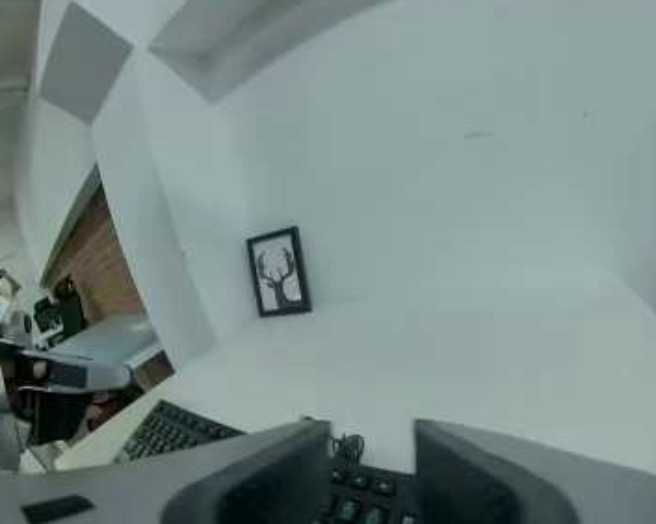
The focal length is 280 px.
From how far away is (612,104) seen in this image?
0.872 feet

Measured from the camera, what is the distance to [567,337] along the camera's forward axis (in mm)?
268

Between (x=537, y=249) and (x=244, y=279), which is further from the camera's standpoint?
(x=244, y=279)

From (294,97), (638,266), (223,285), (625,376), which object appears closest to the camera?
(625,376)

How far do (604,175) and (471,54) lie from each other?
28.8 cm

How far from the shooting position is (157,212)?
0.613m

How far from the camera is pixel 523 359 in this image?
267 mm

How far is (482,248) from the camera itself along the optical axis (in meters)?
0.444

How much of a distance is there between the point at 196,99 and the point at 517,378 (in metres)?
0.858

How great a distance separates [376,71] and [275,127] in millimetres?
248

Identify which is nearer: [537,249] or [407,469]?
[407,469]

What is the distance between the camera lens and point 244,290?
27.82 inches

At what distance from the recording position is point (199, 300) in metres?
0.617

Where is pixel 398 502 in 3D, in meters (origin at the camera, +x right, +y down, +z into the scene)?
(0.041, 0.157, 0.142)

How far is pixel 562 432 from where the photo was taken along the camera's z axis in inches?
6.38

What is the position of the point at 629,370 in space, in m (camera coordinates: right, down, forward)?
(0.305, 0.109, 0.176)

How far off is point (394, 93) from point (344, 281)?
38.8 centimetres

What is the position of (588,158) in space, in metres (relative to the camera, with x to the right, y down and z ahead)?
(0.391, -0.171, 0.311)

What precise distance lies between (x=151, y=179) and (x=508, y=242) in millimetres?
740

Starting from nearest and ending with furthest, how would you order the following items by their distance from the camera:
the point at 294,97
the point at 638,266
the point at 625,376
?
the point at 625,376 → the point at 638,266 → the point at 294,97

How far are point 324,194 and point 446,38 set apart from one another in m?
0.367

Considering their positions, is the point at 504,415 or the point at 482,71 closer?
the point at 504,415

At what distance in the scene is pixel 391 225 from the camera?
52.4 cm
